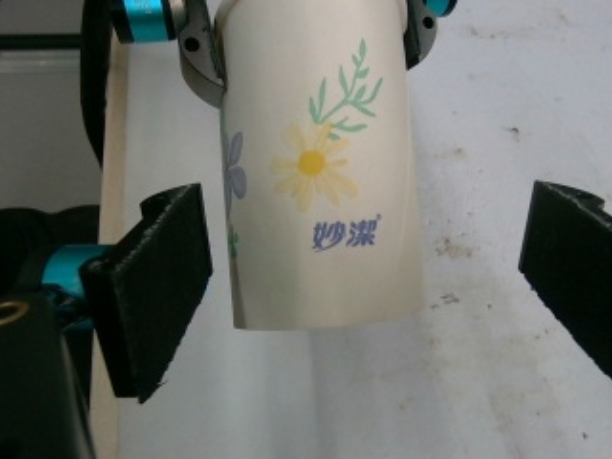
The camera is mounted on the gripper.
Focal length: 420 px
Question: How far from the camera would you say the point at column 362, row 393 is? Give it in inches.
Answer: about 7.3 in

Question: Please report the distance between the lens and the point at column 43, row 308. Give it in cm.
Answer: about 6.6 cm

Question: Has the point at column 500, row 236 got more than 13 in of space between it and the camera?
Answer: no

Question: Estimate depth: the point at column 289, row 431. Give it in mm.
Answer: about 178 mm

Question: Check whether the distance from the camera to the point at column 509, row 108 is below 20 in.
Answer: yes

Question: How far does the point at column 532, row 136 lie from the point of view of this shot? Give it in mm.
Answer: about 280 mm

